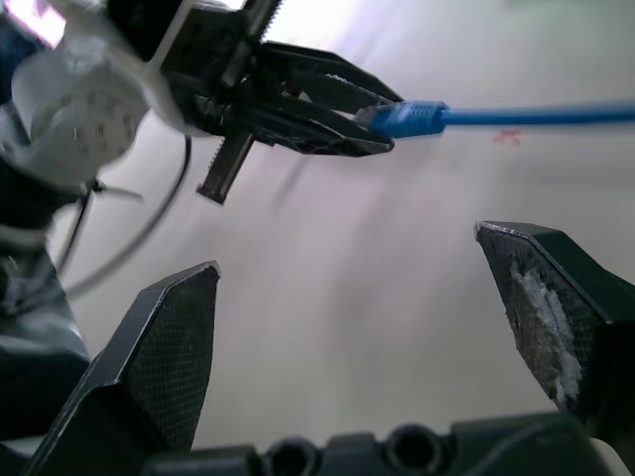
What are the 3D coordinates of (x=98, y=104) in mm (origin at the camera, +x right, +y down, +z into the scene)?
(-109, -68, 198)

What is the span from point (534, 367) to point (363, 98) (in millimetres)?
128

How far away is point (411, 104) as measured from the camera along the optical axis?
0.150 m

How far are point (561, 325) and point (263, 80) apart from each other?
0.492ft

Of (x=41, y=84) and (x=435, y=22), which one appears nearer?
(x=41, y=84)

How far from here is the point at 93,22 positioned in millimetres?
149

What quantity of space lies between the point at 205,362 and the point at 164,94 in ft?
0.379

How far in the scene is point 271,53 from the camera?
0.170 m

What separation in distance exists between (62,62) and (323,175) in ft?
0.479

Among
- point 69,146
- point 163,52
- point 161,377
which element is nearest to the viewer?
point 161,377

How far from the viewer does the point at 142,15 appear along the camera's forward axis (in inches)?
5.71

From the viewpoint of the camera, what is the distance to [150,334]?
0.067 meters

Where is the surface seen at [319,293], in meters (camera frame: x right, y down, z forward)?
(0.004, 0.029, 0.203)

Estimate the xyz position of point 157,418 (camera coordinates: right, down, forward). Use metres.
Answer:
(-0.026, 0.030, 0.065)

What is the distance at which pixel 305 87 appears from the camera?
7.07 inches

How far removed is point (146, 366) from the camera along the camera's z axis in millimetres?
65

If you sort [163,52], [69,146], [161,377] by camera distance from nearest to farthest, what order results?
[161,377] → [163,52] → [69,146]

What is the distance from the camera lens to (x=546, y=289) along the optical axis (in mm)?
71

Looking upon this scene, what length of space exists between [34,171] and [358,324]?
0.609 ft

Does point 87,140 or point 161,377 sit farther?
point 87,140

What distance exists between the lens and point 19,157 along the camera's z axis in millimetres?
198

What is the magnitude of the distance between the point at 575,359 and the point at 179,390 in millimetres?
70

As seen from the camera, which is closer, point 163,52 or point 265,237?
point 163,52
